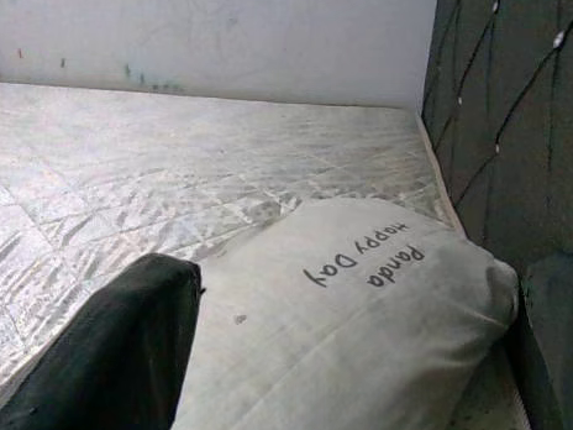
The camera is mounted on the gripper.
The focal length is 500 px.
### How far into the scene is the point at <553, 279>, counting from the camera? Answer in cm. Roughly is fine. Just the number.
9

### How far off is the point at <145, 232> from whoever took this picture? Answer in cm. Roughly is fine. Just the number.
82

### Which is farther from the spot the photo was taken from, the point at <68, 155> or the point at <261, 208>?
point at <68, 155>

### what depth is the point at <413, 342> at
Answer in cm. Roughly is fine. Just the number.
41

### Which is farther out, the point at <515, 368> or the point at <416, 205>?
point at <416, 205>

